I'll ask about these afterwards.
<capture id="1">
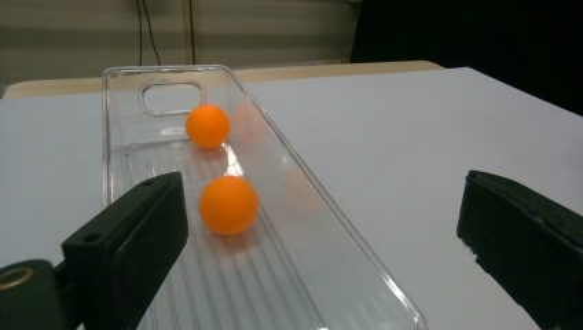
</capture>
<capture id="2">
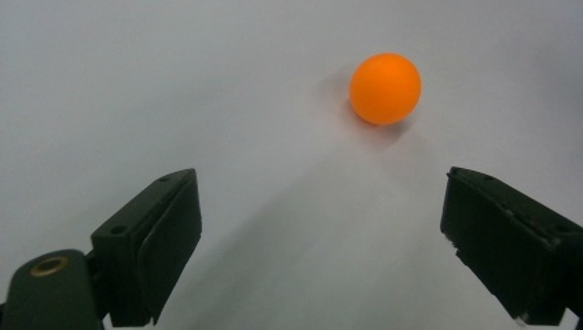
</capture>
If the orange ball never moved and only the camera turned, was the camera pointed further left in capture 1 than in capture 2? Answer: no
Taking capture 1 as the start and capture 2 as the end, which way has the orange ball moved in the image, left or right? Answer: right
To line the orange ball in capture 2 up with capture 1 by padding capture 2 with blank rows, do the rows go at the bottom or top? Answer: top
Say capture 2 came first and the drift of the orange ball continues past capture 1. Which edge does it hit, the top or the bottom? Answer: the bottom
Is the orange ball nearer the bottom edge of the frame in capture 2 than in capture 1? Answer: no
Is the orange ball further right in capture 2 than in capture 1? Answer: yes
